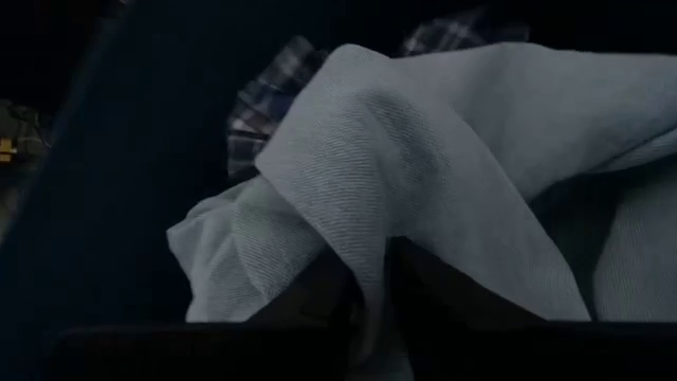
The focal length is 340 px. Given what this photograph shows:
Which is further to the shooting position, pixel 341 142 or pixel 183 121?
pixel 183 121

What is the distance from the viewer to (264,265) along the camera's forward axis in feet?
0.304

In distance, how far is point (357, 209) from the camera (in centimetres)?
8.6

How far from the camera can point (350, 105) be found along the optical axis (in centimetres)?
9.2

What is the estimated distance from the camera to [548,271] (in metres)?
0.108

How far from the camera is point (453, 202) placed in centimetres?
9.8

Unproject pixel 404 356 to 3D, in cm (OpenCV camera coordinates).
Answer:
(1.9, 4.8, 10.1)

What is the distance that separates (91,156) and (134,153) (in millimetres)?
19

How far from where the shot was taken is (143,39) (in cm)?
16.2

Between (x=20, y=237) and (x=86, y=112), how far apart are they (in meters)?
0.062

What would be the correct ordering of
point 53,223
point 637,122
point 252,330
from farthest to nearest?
point 53,223
point 637,122
point 252,330

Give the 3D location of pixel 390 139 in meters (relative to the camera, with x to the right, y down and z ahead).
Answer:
(0.014, -0.015, 0.095)

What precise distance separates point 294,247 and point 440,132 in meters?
0.051

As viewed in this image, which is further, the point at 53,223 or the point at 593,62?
the point at 53,223

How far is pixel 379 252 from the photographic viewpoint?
0.087 meters

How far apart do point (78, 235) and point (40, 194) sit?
0.094 ft

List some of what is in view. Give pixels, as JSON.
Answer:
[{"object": "blue plaid shirt", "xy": [264, 106]}]

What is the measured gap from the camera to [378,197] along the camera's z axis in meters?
0.089
